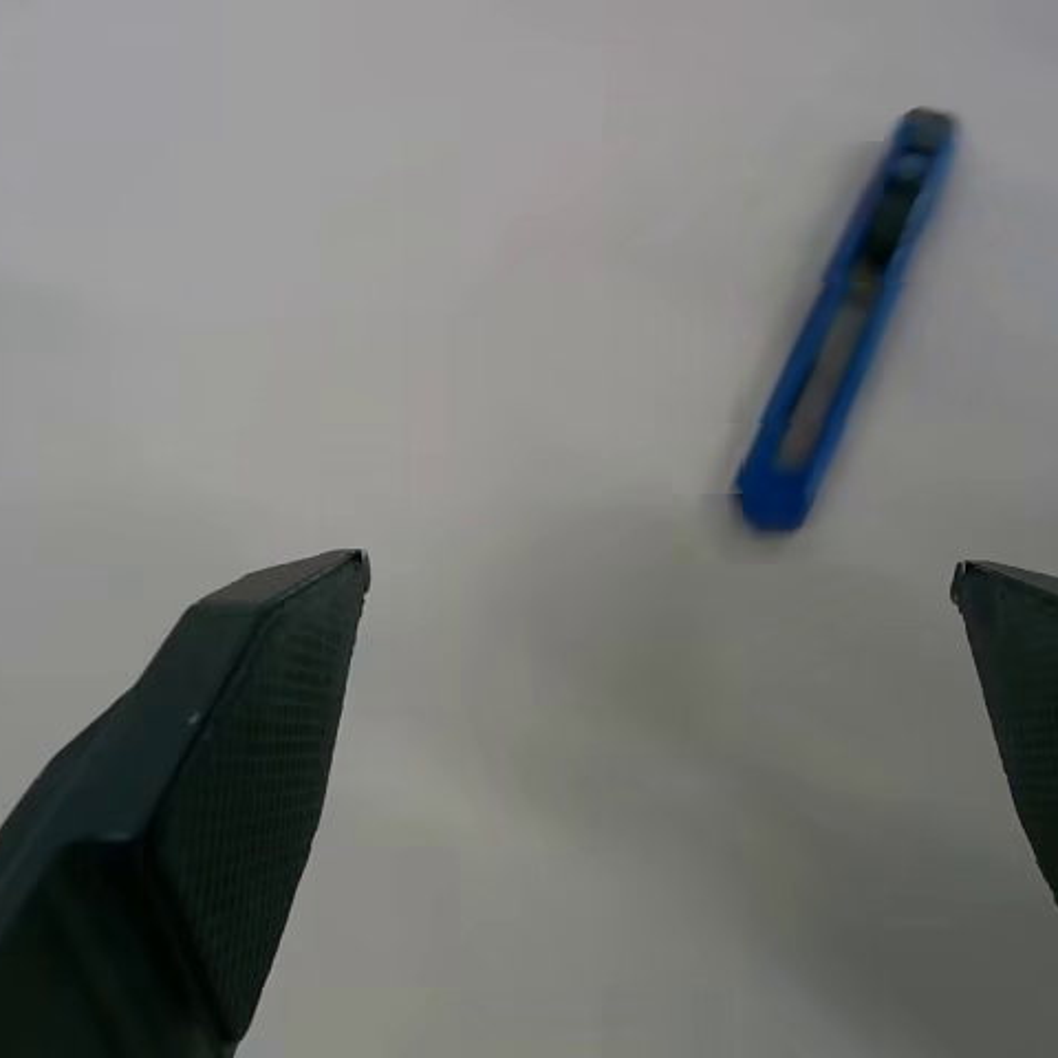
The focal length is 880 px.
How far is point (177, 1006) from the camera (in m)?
0.064
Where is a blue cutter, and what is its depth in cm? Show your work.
Location: (814, 395)
Endpoints: (813, 305), (882, 334)
Span in the image = √((882 - 813)² + (334 - 305)²) = 75 px
Physical span ≈ 1.6 cm
Distance from the camera = focal length · physical span / span in the image = 880 · 1.6 / 75 = 18.8 cm
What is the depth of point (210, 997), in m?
0.065
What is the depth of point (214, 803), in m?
0.064
